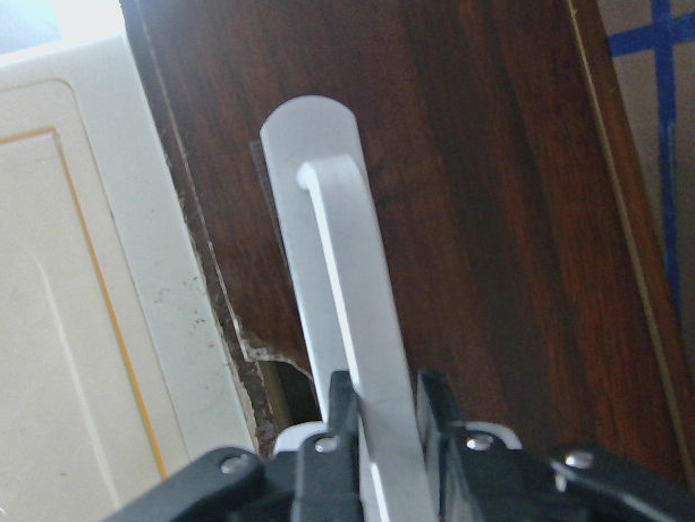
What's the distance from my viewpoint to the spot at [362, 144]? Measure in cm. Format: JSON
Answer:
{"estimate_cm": 23.3}
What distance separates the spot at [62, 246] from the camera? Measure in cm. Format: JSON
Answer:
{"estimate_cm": 22.5}
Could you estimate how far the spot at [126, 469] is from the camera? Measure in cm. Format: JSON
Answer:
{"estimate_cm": 22.9}
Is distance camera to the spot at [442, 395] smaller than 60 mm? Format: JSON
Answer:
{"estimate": false}
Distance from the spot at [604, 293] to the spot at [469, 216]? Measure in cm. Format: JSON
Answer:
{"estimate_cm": 7.5}
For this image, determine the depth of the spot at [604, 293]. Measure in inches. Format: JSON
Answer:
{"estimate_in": 9.8}
